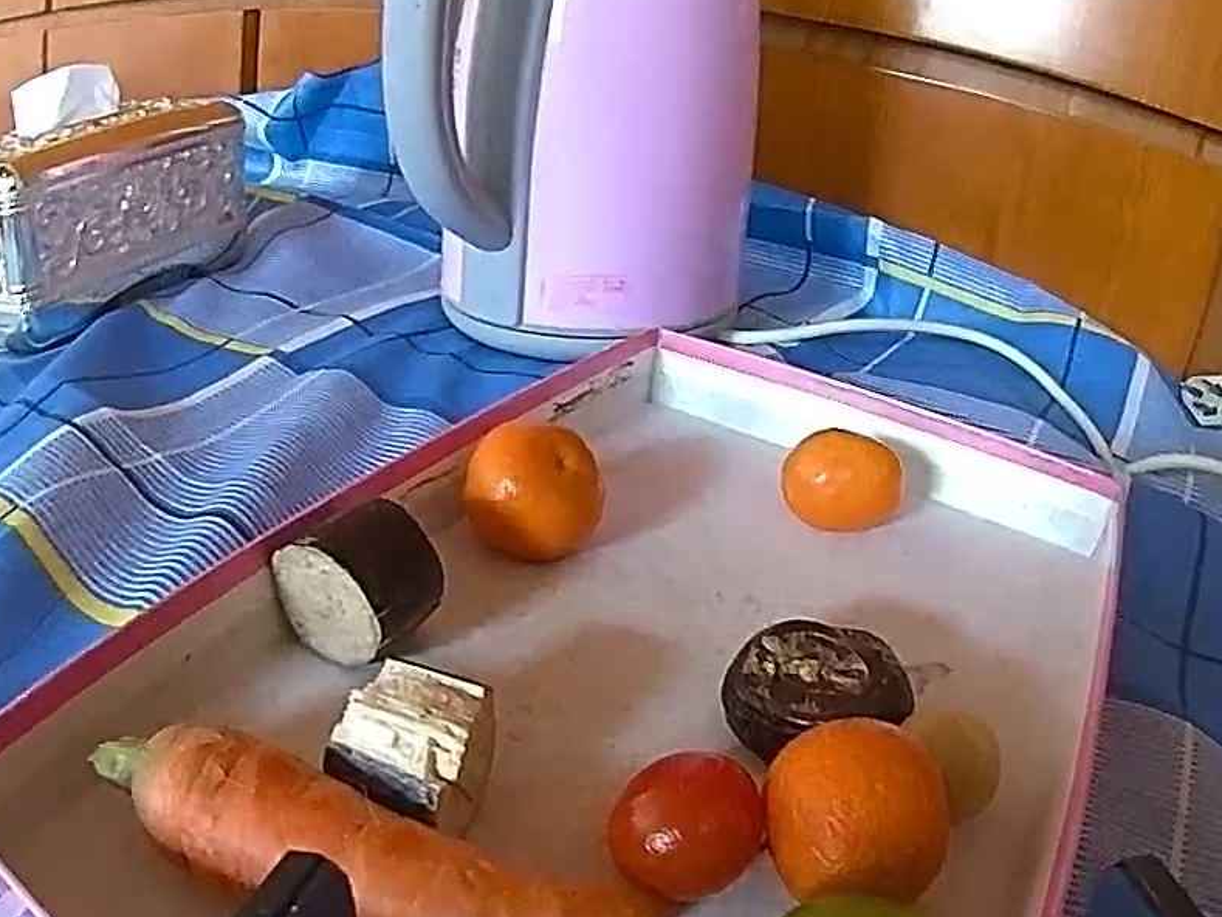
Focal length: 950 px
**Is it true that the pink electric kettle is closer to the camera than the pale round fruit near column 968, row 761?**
No.

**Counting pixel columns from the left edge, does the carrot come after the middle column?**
No.

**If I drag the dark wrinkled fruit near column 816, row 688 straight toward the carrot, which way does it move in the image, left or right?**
Left.

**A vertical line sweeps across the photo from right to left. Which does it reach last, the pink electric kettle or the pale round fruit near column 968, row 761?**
The pink electric kettle.

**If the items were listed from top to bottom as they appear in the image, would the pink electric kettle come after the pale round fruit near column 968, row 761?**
No.

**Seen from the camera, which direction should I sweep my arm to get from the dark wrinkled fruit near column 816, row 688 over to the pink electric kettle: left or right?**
Left.

